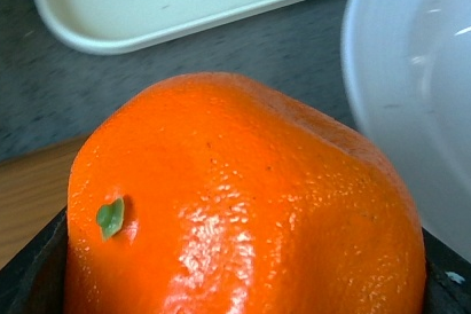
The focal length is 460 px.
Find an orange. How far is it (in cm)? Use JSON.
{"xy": [261, 265], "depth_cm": 6.5}
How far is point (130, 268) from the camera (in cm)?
7.4
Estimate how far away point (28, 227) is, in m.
0.159
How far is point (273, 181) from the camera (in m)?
0.070
